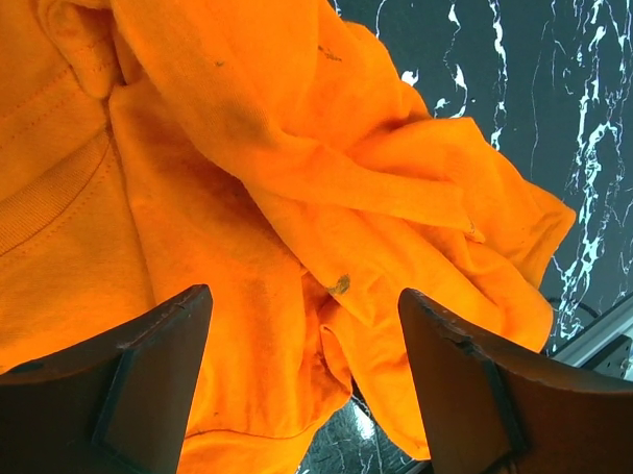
the orange cloth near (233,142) lateral offset from the fingertips	left: 1.0 inches
the orange cloth forward distance from tips along the gripper's pointing direction	1.4 inches
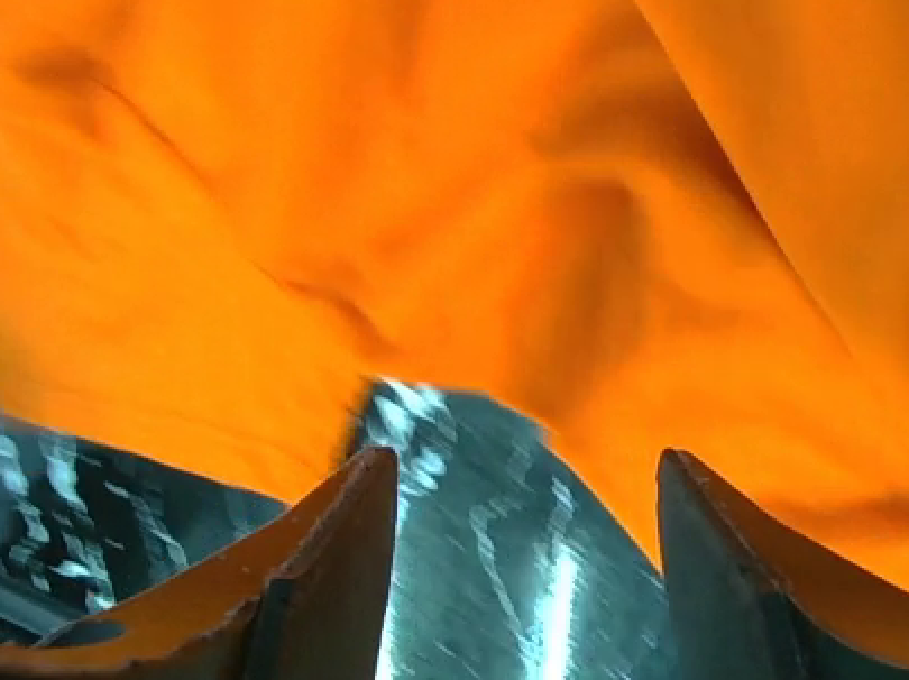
the orange cloth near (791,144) lateral offset from the fingertips	right: 2.0 inches
the orange cloth forward distance from tips along the gripper's pointing direction	2.2 inches
